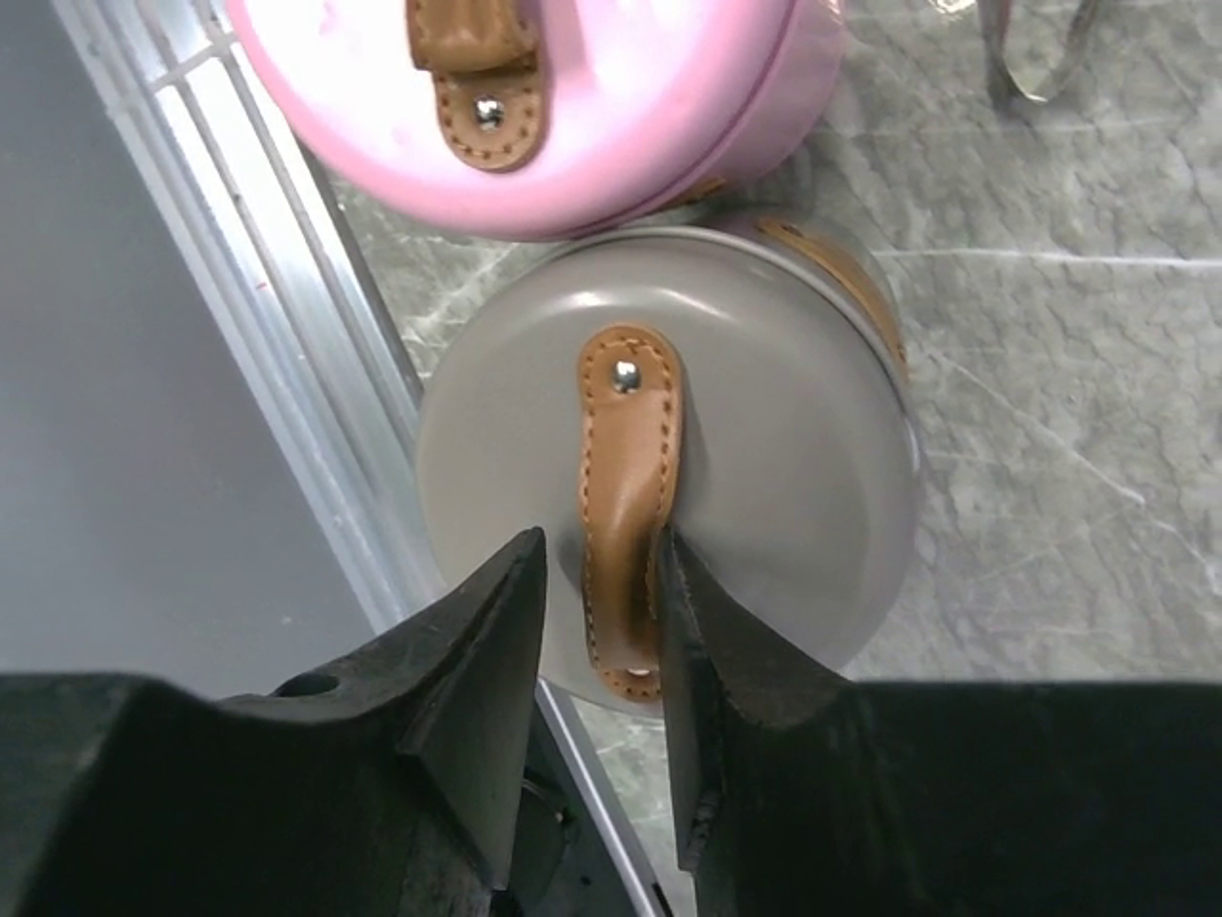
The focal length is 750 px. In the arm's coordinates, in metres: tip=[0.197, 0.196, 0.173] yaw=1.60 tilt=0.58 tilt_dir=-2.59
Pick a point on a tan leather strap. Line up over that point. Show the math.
Tan leather strap: at (631, 373)
Going straight down, the gripper lands at: (598, 547)
Offset right in the image: about 0.007 m
Offset up in the image: about 0.037 m
Image right, in the arm's axes = (cos(yaw), sin(yaw)) = (cos(1.60), sin(1.60)) = (-0.029, 1.000)
Image up, in the arm's axes = (-sin(yaw), cos(yaw)) = (-1.000, -0.029)
Move = offset right * image right + offset up * image up = 0.007 * (-0.029, 1.000) + 0.037 * (-1.000, -0.029) = (-0.037, 0.006) m
Target = tip + move = (0.197, 0.196) + (-0.037, 0.006) = (0.160, 0.202) m
Distance to move = sqrt((-0.037)^2 + 0.006^2) = 0.037 m
Already lined up (within 0.02 m)? 0.037 >= 0.02, so no
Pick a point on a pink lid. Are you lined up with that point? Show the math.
Pink lid: at (655, 77)
Going straight down, the gripper lands at: (598, 547)
Offset right in the image: about 0.009 m
Offset up in the image: about 0.085 m
Image right, in the arm's axes = (cos(yaw), sin(yaw)) = (cos(1.60), sin(1.60)) = (-0.029, 1.000)
Image up, in the arm's axes = (-sin(yaw), cos(yaw)) = (-1.000, -0.029)
Move = offset right * image right + offset up * image up = 0.009 * (-0.029, 1.000) + 0.085 * (-1.000, -0.029) = (-0.085, 0.007) m
Target = tip + move = (0.197, 0.196) + (-0.085, 0.007) = (0.112, 0.203) m
Distance to move = sqrt((-0.085)^2 + 0.007^2) = 0.085 m
Lined up (within 0.02 m)? 0.085 >= 0.02, so no
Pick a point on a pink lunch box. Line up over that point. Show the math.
Pink lunch box: at (499, 119)
Going straight down, the gripper lands at: (598, 547)
Offset right in the image: about -0.017 m
Offset up in the image: about 0.079 m
Image right, in the arm's axes = (cos(yaw), sin(yaw)) = (cos(1.60), sin(1.60)) = (-0.029, 1.000)
Image up, in the arm's axes = (-sin(yaw), cos(yaw)) = (-1.000, -0.029)
Move = offset right * image right + offset up * image up = -0.017 * (-0.029, 1.000) + 0.079 * (-1.000, -0.029) = (-0.079, -0.019) m
Target = tip + move = (0.197, 0.196) + (-0.079, -0.019) = (0.118, 0.177) m
Distance to move = sqrt((-0.079)^2 + (-0.019)^2) = 0.081 m
Already lined up (within 0.02 m)? 0.081 >= 0.02, so no
